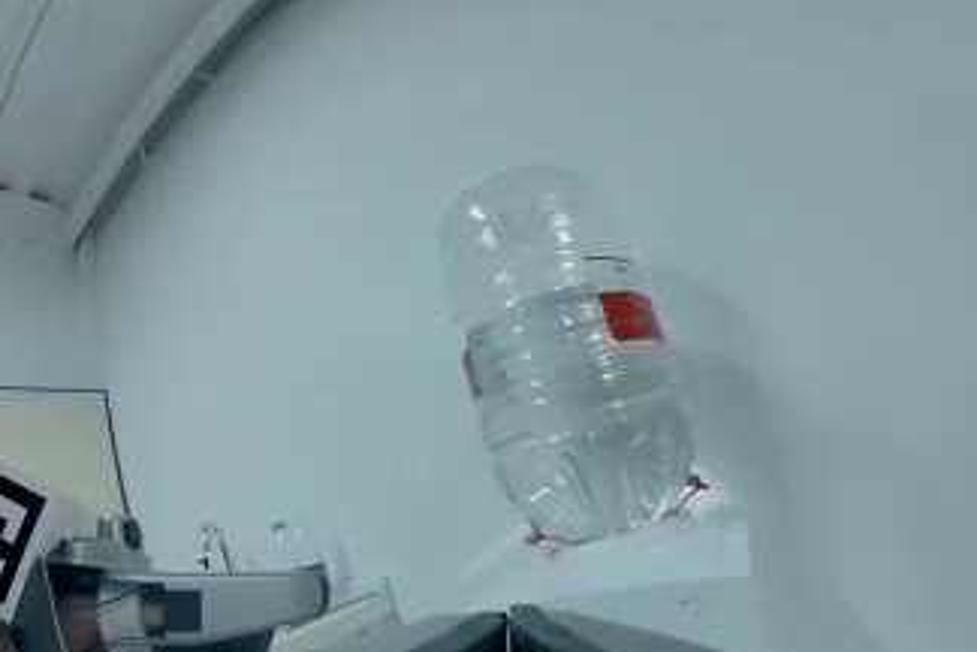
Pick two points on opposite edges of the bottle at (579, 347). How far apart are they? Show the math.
True span ≈ 22.5 cm
Edges: (469, 381), (659, 323)
Span in pixels = sqrt((659 - 469)^2 + (381 - 323)^2) = 199 px
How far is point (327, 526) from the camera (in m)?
1.01
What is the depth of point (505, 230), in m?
0.51
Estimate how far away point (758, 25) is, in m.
0.64
